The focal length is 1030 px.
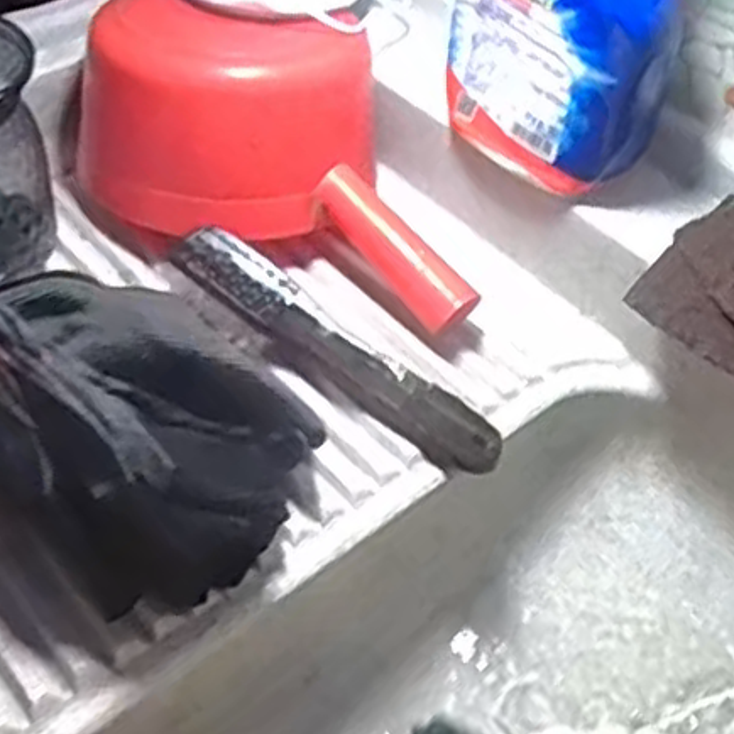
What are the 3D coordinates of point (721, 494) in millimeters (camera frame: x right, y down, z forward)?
(204, 73, 593)

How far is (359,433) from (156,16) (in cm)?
25.7

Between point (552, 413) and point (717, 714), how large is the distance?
182mm

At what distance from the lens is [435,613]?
573mm

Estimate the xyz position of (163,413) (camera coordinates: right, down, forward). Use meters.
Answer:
(-0.086, 0.019, 0.440)

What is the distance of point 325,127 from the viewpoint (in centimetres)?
56.6

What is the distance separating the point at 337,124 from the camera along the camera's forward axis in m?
0.567

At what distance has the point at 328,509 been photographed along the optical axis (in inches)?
19.60

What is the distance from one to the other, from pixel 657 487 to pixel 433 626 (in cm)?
15.4

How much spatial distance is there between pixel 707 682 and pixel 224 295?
0.339 meters

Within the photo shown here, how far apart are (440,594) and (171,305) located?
22.1 centimetres

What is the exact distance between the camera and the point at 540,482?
0.603m

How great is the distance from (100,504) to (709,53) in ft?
1.289

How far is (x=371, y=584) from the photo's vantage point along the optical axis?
52.1 centimetres

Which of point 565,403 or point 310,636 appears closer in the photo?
point 310,636

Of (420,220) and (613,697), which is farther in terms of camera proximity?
(420,220)

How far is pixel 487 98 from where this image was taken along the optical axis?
564 millimetres

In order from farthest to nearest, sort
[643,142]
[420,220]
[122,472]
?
[420,220] > [643,142] > [122,472]

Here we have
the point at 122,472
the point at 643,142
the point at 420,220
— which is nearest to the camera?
the point at 122,472

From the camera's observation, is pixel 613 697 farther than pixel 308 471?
Yes

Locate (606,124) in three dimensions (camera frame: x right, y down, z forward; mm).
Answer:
(126, -128, 528)

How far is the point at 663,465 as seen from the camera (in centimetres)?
60.4

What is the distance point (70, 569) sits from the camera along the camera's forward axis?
429 millimetres
